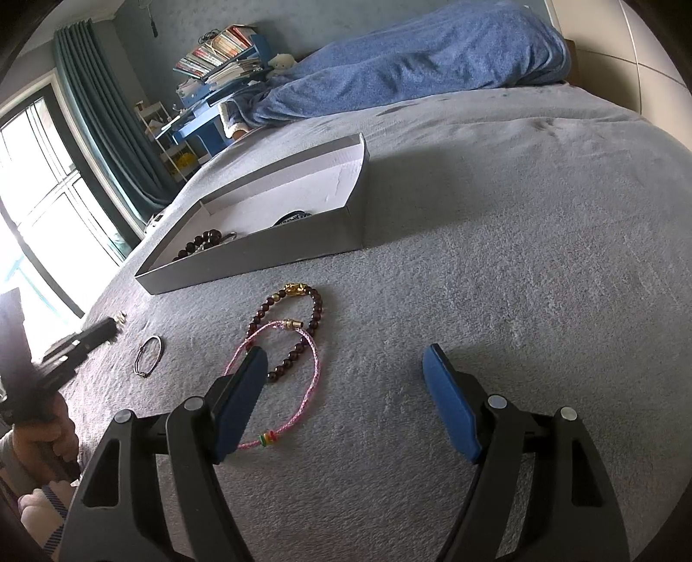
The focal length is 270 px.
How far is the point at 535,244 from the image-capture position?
5.34 inches

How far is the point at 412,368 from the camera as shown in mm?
117

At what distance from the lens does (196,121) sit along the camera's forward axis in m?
1.289

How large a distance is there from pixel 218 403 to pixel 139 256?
0.532m

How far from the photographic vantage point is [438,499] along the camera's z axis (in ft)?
0.233

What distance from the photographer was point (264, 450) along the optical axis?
0.355ft

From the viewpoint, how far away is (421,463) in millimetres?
84

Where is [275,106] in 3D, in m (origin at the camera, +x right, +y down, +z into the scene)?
(-0.269, -0.709, 0.871)

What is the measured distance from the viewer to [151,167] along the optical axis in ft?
5.163

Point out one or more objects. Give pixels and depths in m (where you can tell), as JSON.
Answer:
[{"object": "dark bead bracelet", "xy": [203, 242]}, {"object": "gold charm", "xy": [295, 289], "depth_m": 0.183}, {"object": "pink braided cord bracelet", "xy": [303, 389]}]

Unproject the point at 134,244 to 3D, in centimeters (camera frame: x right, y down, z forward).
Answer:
(-172.7, -33.1, 170.1)

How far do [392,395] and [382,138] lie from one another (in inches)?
15.62

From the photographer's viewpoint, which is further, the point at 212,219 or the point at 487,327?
the point at 212,219

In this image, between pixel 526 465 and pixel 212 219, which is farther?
pixel 212 219

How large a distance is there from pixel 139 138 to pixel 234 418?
2.393 m

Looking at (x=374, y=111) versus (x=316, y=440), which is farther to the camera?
(x=374, y=111)

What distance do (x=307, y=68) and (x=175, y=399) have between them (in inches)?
54.12

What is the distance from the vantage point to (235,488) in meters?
0.096
